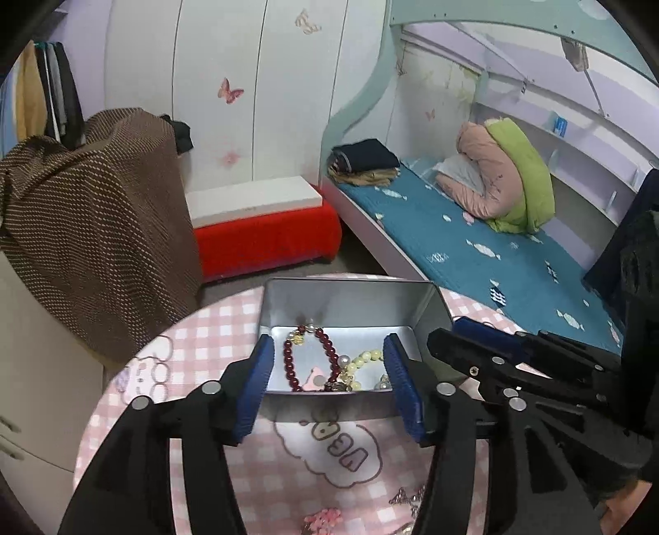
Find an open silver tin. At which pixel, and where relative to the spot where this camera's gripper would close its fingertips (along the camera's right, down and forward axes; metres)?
(346,300), offset (0.014, -0.014, 0.088)

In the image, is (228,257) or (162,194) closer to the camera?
(162,194)

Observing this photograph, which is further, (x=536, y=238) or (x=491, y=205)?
(x=536, y=238)

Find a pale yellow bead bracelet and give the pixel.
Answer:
(365,357)

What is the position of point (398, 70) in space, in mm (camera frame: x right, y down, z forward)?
(391, -1188, 1085)

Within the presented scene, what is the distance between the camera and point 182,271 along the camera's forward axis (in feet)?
2.424

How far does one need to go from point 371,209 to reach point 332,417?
994 mm

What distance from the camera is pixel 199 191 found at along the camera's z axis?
1145mm

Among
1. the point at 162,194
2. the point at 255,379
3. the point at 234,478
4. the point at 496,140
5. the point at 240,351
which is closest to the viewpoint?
the point at 255,379

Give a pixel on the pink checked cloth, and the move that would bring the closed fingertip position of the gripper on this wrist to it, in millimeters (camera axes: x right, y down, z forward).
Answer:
(297,465), offset (-25, 106, 20)

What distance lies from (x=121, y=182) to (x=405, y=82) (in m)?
1.517

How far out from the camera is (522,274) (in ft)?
2.798

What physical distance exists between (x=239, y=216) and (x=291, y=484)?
1.060m

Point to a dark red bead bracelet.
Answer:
(288, 362)

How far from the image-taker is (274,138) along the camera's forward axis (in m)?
1.161

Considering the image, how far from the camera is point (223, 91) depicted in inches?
34.74

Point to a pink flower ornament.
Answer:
(325, 516)

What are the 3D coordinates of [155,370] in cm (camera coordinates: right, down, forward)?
(-16.5, 8.9, 18.7)

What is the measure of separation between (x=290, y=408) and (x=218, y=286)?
115.7 centimetres

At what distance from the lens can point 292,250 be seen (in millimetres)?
1235

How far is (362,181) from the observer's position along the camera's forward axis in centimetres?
119.4

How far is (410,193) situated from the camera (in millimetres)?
1234
